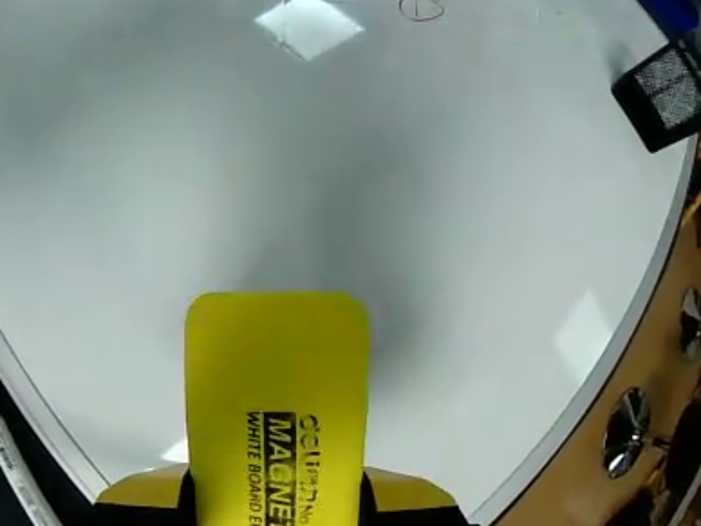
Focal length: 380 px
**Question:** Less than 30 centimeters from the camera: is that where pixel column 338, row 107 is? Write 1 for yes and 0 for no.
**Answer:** 1

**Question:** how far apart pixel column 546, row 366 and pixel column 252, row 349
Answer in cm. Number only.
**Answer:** 18.6

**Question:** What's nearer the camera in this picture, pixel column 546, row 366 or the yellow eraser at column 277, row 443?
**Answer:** yellow eraser at column 277, row 443

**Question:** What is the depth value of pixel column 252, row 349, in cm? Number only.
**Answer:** 8.9

